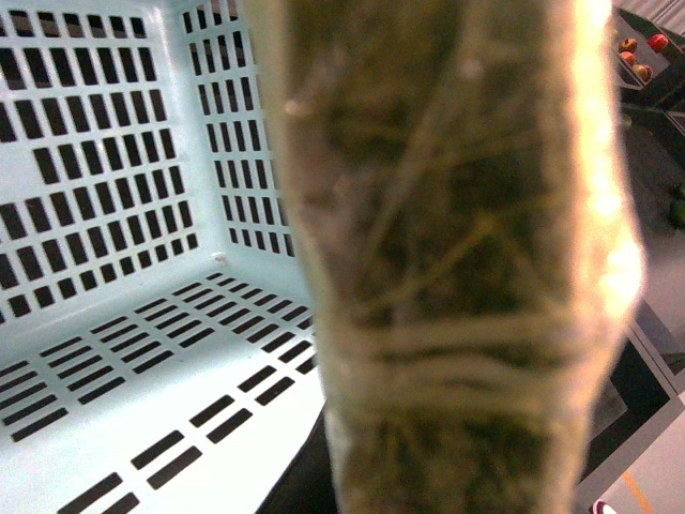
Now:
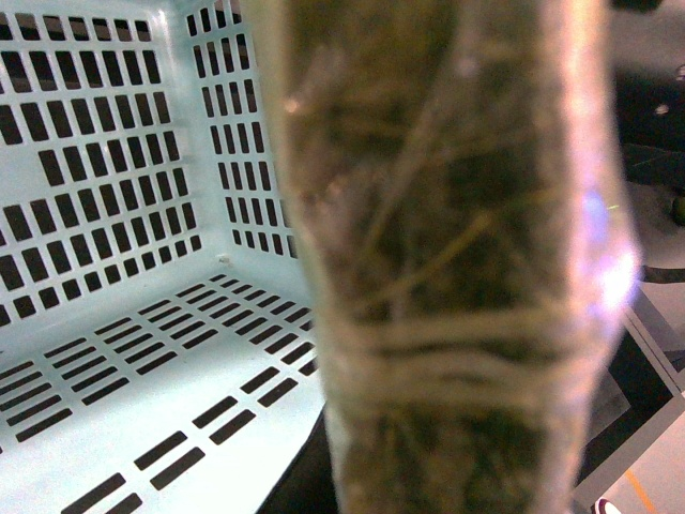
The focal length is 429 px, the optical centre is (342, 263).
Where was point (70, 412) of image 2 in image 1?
[65, 412]
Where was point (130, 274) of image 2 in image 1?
[126, 273]
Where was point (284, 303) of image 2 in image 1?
[281, 302]
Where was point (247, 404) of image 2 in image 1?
[244, 403]
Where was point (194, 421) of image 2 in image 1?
[191, 420]
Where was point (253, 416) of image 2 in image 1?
[250, 414]
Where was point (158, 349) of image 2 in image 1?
[155, 348]
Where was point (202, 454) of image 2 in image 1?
[199, 453]
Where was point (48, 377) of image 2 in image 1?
[44, 376]
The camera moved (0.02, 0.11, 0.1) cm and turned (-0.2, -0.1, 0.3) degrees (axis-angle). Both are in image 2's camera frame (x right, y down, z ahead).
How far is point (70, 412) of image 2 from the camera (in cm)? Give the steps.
Same point in image 1: (65, 412)
Lens distortion: small
With the camera's turn undone = (65, 412) rotated by (0.2, 0.1, -0.3) degrees = (67, 412)
Parallax in x = 67 - 70 = -3 px, too small to triangulate
Depth by eye ~ 22.2 cm
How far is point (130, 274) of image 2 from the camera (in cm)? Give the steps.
Same point in image 1: (126, 273)
Lens distortion: small
With the camera's turn undone = (126, 273) rotated by (0.2, 0.1, -0.3) degrees = (127, 273)
Parallax in x = 127 - 130 = -3 px, too small to triangulate
Depth by eye ~ 31.1 cm
